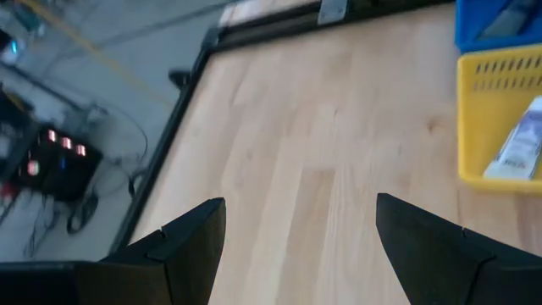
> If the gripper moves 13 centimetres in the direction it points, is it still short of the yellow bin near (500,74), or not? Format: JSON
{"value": true}
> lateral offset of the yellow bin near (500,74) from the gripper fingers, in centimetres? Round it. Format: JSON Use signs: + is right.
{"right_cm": 24}
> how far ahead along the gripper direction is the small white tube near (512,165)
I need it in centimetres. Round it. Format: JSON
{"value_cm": 16}
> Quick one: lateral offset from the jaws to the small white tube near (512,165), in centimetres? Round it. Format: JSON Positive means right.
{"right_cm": 23}
